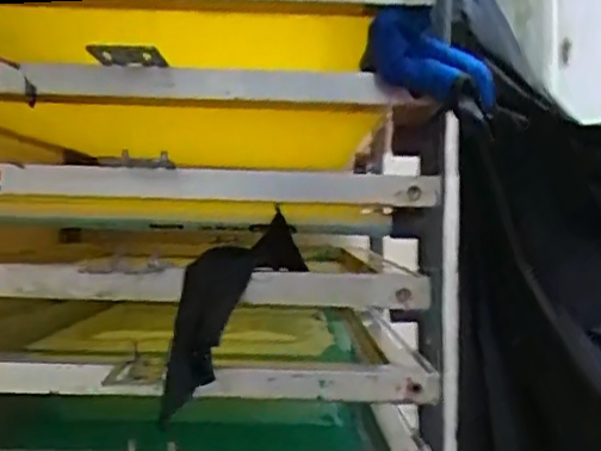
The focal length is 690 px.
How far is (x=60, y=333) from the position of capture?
2.534ft

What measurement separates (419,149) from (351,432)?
32.6 centimetres

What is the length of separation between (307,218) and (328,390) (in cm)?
16.5

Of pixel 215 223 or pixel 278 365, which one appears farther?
pixel 215 223

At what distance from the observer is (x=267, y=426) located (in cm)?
73.9

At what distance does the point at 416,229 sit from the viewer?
26.03 inches

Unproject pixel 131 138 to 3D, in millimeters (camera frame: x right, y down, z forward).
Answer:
(-190, -98, 779)

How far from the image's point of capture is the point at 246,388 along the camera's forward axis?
0.544 m

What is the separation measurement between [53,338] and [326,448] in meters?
0.330

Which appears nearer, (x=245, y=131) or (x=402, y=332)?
(x=402, y=332)

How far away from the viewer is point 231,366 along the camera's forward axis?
56.1cm

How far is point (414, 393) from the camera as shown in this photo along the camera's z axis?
1.803 ft

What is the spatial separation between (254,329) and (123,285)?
295mm

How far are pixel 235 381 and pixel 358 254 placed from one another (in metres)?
0.592

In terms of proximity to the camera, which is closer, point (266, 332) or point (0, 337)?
point (0, 337)

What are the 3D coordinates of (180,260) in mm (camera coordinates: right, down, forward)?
(-121, 36, 696)

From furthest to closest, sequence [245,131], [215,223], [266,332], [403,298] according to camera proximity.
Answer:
[245,131] → [266,332] → [215,223] → [403,298]

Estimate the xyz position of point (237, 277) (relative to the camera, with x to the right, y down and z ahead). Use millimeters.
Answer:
(-54, 44, 588)

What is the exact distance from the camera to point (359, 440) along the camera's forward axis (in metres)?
0.761

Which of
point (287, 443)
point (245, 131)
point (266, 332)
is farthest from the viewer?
point (245, 131)

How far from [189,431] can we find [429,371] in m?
0.285

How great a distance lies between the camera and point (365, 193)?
54.8cm

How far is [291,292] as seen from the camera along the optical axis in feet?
1.751
